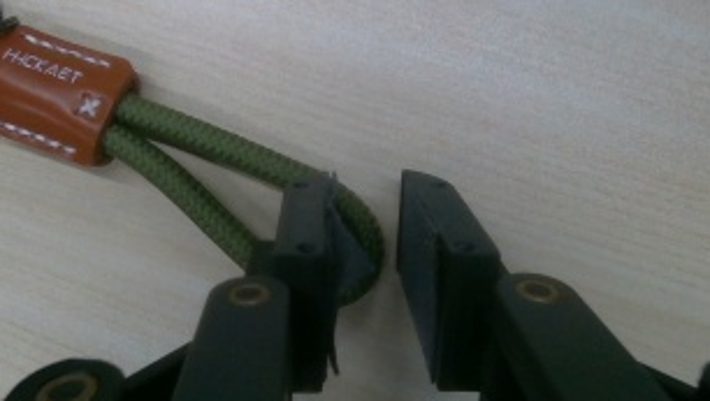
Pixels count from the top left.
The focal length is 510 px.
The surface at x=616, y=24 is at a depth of 11.5 centimetres.
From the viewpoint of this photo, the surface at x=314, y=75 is 11.7 centimetres away.
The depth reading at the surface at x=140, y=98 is 11.2 centimetres.
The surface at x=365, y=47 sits 11.6 centimetres from the camera.
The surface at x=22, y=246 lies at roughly 12.1 centimetres from the camera.
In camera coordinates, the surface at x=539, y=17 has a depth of 11.4 centimetres.
